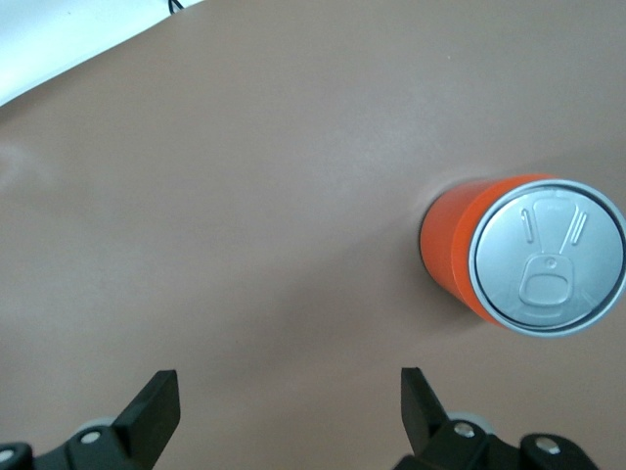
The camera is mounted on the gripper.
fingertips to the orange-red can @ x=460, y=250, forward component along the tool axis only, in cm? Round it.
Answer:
25
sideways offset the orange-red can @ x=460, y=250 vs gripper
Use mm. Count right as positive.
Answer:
172
